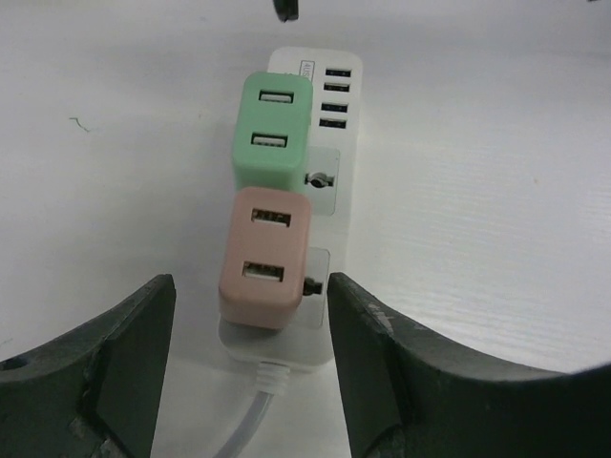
Q: Would a straight-line move of 0.6 inches from the gripper's fingertips be too short to reach the white power strip seen at column 296, row 347? True or false?
A: true
Q: Is the plug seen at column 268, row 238 down or up from the green socket strip seen at column 271, row 135, going by the image?
A: down
Q: Would the fingertips move past the green socket strip seen at column 271, row 135 with the gripper advancing 3 inches? True or false?
A: true
